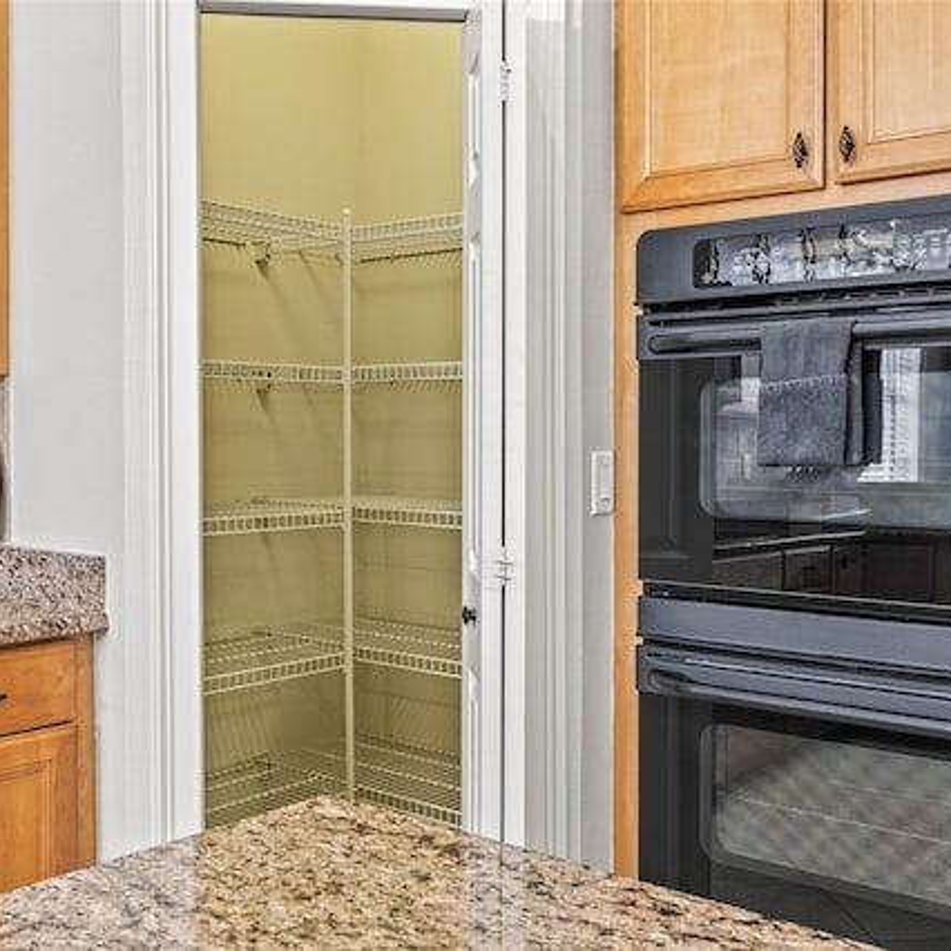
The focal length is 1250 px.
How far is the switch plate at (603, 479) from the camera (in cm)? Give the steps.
Endpoints: (602, 450), (602, 515)
Physical size ≈ 12.7 cm
Size in pixels = 515 − 450 = 65 px
Distance = focal length × physical size / size in pixels = 1250 × 12.7 / 65 = 244.2 cm
